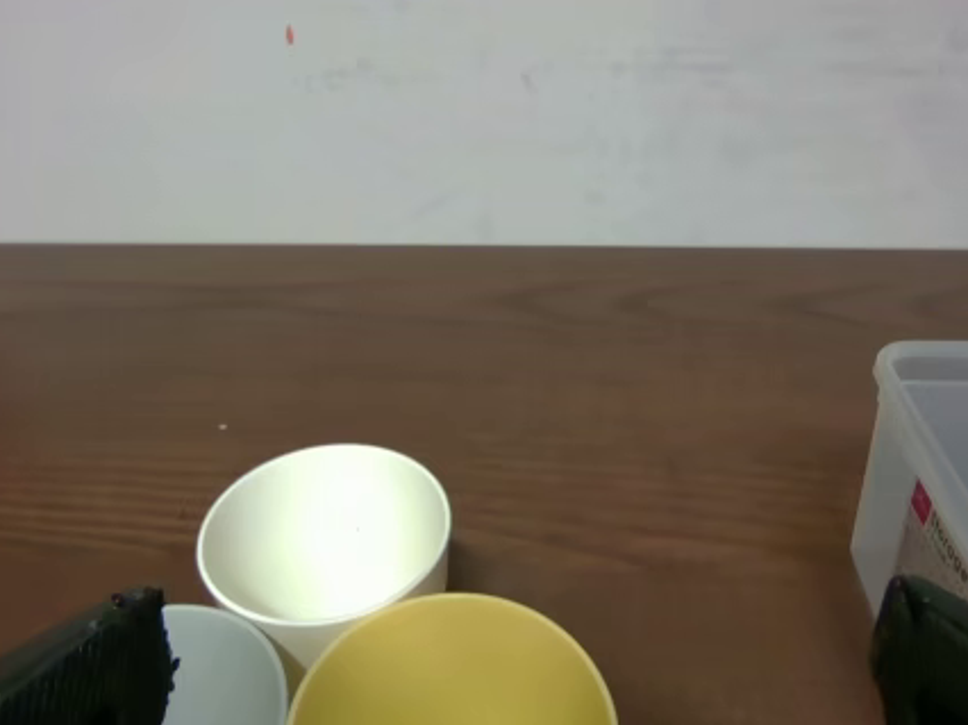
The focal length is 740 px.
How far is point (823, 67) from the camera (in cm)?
53.4
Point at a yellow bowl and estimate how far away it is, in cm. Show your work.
Position in the image: (453, 685)
Endpoints: (305, 679), (601, 679)
Apparent size = 601 - 305 = 296 px
Real size ≈ 7.4 cm
Depth = focal length · real size / apparent size = 740 · 7.4 / 296 = 18.5 cm
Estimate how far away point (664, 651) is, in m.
0.284
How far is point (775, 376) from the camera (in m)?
0.447
